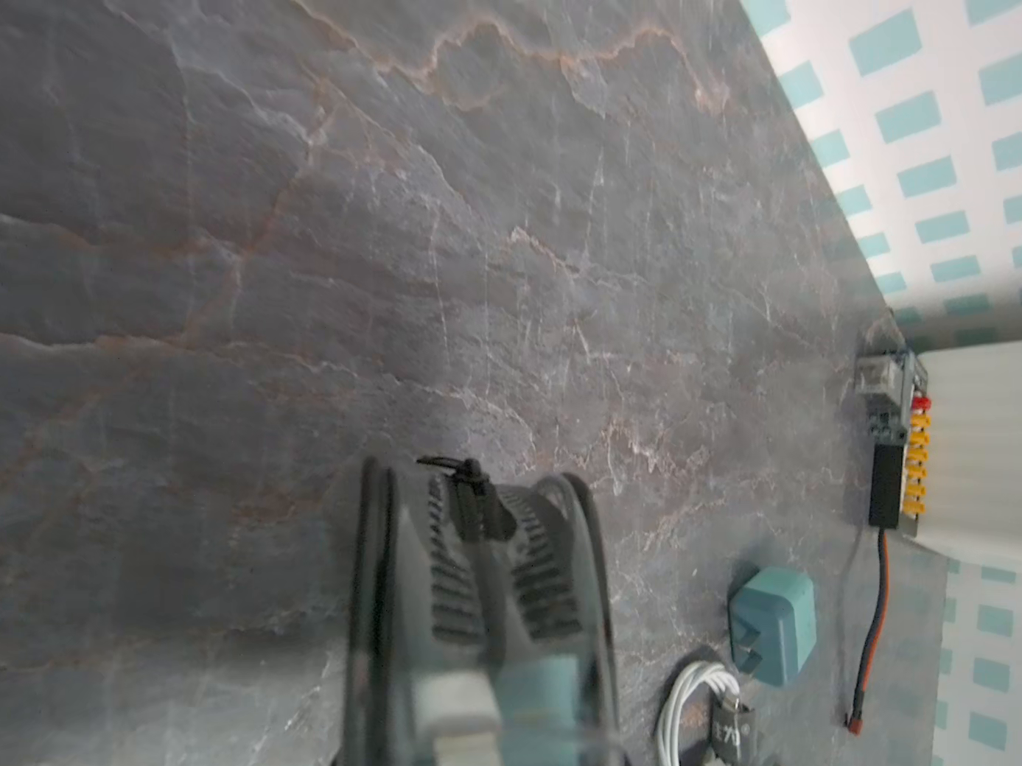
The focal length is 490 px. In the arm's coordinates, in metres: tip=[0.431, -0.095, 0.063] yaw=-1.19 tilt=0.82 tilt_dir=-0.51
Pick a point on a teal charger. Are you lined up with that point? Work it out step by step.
Teal charger: at (539, 733)
Going straight down, the gripper lands at: (358, 631)
Offset right in the image ≈ -0.021 m, ignoring height (the point only appears right of the landing spot because of the viewpoint)
Offset up in the image ≈ 0.019 m, ignoring height (the point only appears below the landing spot because of the viewpoint)
Image right, in the arm's axes = (cos(yaw), sin(yaw)) = (cos(-1.19), sin(-1.19)) = (0.372, -0.928)
Image up, in the arm's axes = (-sin(yaw), cos(yaw)) = (0.928, 0.372)
Move = offset right × image right + offset up × image up = -0.021 × (0.372, -0.928) + 0.019 × (0.928, 0.372) = (0.010, 0.027) m
Target = tip + move = (0.431, -0.095) + (0.010, 0.027) = (0.441, -0.068) m
Length of the move = √(0.010² + 0.027²) = 0.029 m
Lined up (within 0.02 m)? 0.029 ≥ 0.02, so no
